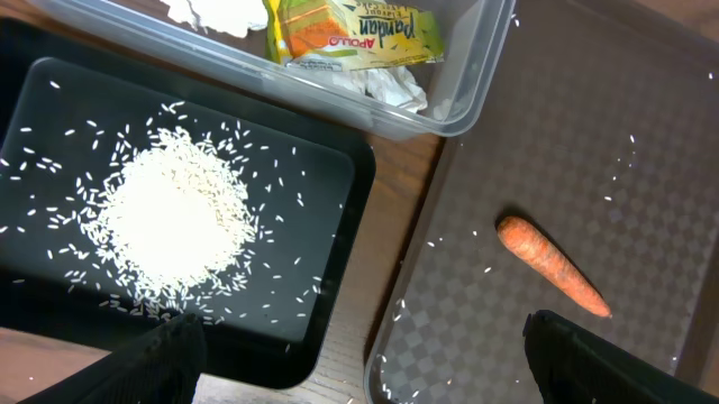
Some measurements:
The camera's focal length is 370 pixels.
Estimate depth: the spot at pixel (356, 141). Around 11.0 inches
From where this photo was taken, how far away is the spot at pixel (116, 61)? Around 10.2 inches
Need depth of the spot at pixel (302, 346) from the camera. Around 11.3 inches
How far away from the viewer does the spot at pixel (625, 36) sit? Around 12.9 inches
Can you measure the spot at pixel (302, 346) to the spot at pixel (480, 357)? Around 5.9 inches
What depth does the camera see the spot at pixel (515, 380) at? Around 12.4 inches
